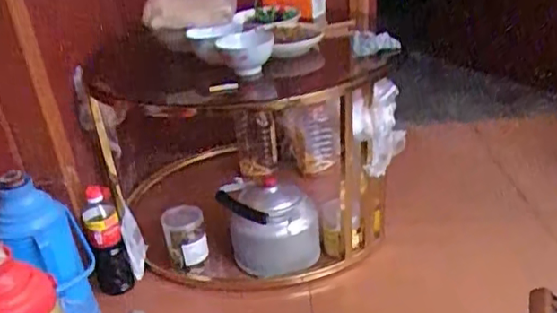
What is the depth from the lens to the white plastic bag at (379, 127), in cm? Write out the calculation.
Edges: (360, 89), (376, 177)
Real size parallel to the image plane ≈ 18.4 cm
Size in pixels = √((376 - 360)² + (177 - 89)²) = 89 px
Focal length ≈ 590 px
Depth = focal length · real size / size in pixels = 590 · 18.4 / 89 = 122.0 cm
